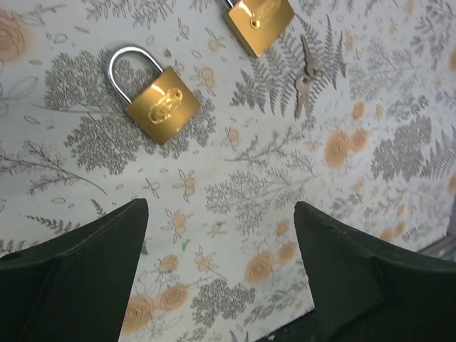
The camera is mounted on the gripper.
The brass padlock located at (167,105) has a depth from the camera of 20.9 cm.
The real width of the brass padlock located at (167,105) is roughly 4.7 cm.
